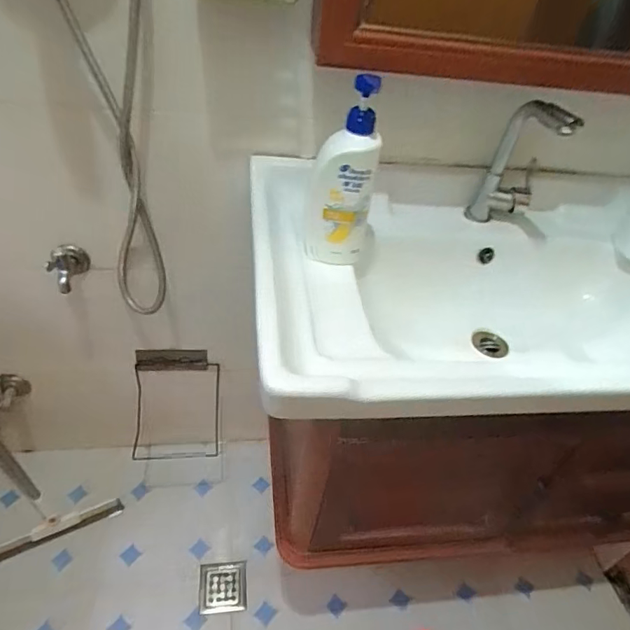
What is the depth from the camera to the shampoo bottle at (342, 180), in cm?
64.6
